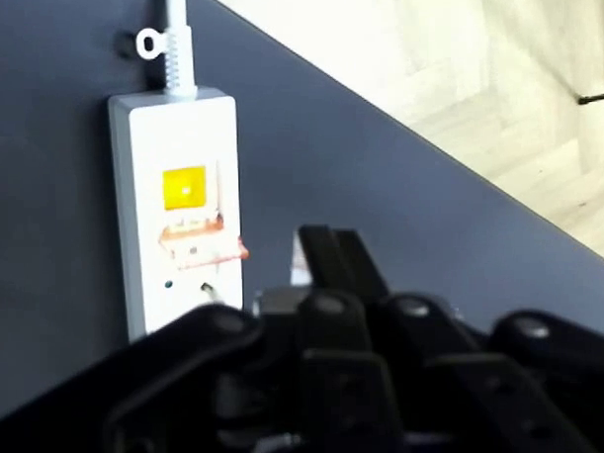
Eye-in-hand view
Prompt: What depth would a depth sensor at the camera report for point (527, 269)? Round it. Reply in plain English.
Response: Looking through the camera, point (527, 269) is about 50 cm away.

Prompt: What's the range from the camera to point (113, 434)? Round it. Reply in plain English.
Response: Point (113, 434) sits 9 cm from the camera.

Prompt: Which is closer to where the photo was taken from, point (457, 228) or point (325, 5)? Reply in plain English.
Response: When point (457, 228) and point (325, 5) are compared by distance to the camera, the closer is point (457, 228).

